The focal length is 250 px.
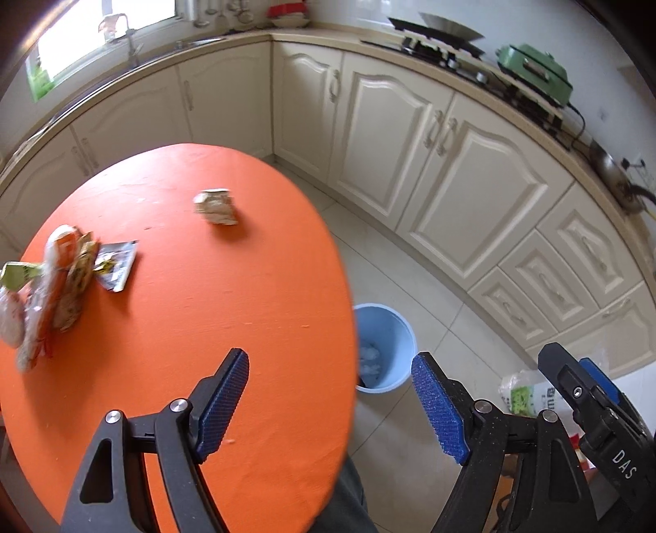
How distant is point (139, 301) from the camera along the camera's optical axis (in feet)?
0.60

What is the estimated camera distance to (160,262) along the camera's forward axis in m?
0.20

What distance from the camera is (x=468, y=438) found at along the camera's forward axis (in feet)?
0.20

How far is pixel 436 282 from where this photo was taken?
3.471 feet

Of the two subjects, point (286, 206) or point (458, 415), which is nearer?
point (458, 415)

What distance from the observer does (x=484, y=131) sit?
1.634 ft

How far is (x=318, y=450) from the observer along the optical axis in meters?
0.15

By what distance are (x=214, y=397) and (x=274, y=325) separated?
11.0 cm

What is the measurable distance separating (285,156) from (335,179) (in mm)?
342

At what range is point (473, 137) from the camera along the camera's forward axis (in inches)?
21.18

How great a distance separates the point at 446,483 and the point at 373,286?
874 mm

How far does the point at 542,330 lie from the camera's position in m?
0.73

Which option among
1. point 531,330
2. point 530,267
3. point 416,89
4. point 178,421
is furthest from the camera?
point 531,330

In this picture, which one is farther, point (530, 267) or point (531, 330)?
point (531, 330)

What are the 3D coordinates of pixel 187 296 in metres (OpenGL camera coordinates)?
(-0.117, -0.008, -0.191)

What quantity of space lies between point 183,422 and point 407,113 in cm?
86.4

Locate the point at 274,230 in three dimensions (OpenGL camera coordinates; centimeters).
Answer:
(-5.0, 5.3, -23.0)
